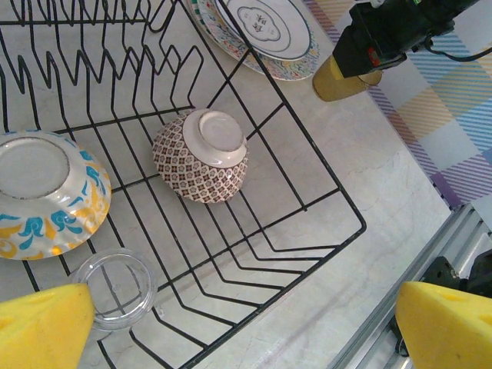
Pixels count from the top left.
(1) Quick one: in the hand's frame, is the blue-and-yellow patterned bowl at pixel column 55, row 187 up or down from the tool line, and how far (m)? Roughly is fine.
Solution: Move the gripper 0.03 meters down.
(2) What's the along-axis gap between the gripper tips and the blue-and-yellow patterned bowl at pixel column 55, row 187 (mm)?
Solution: 139 millimeters or so.
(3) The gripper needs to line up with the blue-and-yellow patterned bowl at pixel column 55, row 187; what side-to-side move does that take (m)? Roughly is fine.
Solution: It's 0.14 meters left.
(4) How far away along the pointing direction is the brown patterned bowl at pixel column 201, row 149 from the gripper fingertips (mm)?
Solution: 225 millimeters or so.
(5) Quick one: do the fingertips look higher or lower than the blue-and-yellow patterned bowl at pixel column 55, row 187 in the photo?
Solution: In the photo, the fingertips appear lower than the blue-and-yellow patterned bowl at pixel column 55, row 187.
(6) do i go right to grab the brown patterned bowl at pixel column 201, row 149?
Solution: No.
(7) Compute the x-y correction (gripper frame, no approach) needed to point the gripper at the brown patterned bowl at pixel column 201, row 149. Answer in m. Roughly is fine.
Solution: Go 0.04 meters left and 0.03 meters down.
